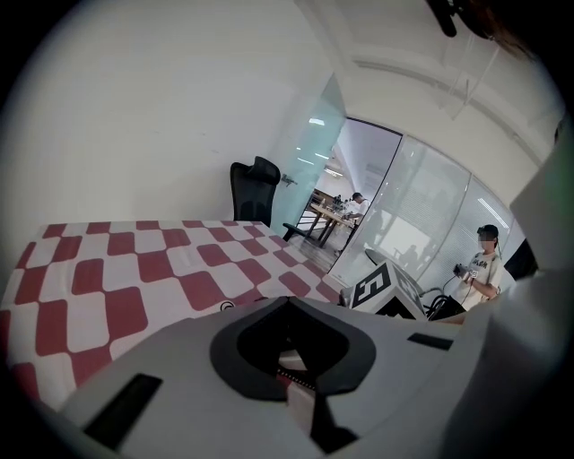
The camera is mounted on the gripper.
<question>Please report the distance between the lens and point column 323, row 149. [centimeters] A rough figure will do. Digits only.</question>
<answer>167</answer>
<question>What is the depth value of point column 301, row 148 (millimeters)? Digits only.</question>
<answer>1381</answer>
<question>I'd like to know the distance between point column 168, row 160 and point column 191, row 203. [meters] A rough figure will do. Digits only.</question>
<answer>0.34</answer>
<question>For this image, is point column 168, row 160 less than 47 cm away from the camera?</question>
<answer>No.</answer>
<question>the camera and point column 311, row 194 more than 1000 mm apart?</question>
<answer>Yes.</answer>
